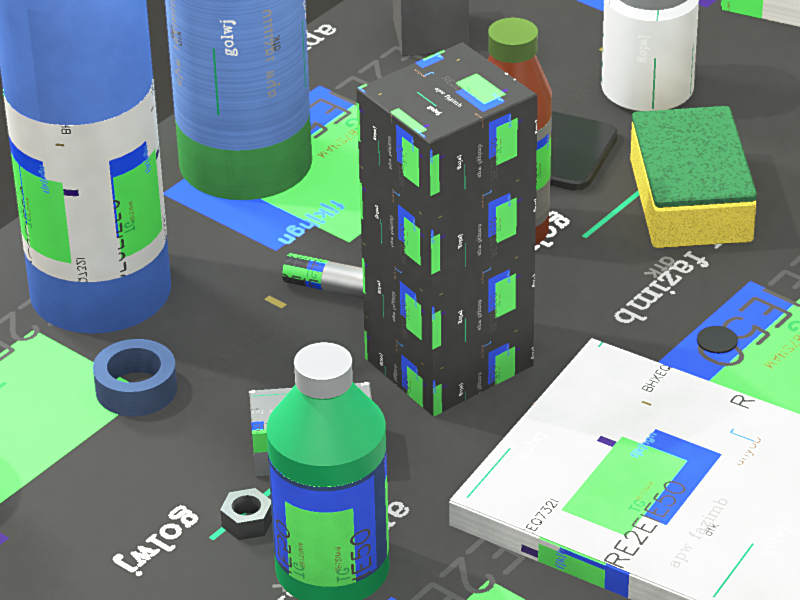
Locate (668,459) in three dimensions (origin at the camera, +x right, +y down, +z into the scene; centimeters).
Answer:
(15.2, 9.0, 156.9)

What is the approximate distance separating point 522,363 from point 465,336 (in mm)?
61

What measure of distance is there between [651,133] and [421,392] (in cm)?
26.9

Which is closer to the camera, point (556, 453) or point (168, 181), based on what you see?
point (556, 453)

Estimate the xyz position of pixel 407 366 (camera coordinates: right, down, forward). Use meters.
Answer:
(0.004, 0.039, 1.630)

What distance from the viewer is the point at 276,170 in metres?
1.792

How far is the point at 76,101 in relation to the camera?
1.589 meters

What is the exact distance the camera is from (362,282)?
1.706 m

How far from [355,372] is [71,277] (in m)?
0.180

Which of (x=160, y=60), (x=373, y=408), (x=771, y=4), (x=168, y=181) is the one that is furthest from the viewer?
(x=160, y=60)

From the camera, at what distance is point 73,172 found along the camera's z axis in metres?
1.620

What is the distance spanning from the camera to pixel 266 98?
69.08 inches

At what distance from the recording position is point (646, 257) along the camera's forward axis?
174.5 cm

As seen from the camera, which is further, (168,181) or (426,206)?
(168,181)

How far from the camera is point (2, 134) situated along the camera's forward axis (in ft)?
10.585

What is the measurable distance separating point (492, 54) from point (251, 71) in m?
0.160

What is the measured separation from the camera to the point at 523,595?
151.3cm
